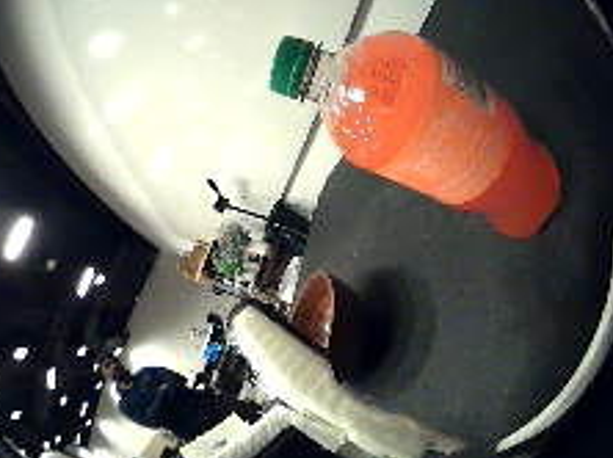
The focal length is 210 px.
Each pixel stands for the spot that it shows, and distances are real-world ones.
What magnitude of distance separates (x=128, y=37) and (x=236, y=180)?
0.897 m

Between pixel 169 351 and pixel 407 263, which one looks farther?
pixel 169 351

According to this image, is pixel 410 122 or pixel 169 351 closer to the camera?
pixel 410 122

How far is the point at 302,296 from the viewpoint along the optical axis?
1.295ft

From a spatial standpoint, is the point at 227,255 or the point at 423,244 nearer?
the point at 423,244

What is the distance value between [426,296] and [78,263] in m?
5.087

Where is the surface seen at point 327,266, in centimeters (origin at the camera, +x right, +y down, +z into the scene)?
(5.7, 10.1, 58.7)

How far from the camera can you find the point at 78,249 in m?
2.611

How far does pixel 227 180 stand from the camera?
1168 millimetres

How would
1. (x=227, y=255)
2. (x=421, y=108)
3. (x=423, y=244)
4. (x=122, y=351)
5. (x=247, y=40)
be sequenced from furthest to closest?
(x=122, y=351) → (x=227, y=255) → (x=247, y=40) → (x=423, y=244) → (x=421, y=108)

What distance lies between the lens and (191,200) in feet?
5.102

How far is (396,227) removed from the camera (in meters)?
0.343

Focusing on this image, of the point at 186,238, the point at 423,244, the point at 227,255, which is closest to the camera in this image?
the point at 423,244

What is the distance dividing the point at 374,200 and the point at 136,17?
3.058 ft

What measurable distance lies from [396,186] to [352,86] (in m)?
0.339

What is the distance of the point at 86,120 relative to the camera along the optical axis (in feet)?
2.821

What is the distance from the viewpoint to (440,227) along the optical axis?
0.244 m

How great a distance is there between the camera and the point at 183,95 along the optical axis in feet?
2.102

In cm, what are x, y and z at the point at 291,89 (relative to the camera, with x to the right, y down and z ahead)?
(-0.5, -6.5, 8.6)

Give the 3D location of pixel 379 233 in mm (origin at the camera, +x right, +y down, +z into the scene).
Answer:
(133, 10, 387)

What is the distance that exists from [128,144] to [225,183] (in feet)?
2.484

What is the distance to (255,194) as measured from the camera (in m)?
1.235

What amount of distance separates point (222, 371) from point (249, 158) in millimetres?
5220
